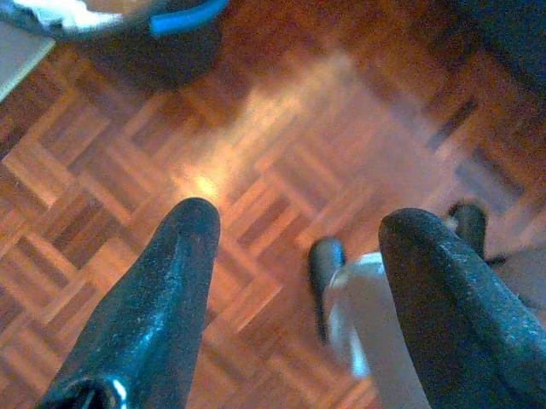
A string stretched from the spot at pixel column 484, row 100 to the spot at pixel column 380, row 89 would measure 0.193 m.
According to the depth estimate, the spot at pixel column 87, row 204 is 0.641 m from the camera.
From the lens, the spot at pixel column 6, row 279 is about 0.643 m away.
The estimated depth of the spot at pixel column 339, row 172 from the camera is 0.637 m.
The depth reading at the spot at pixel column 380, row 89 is 0.632 m.
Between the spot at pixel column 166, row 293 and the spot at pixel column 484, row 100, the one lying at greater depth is the spot at pixel column 484, row 100.
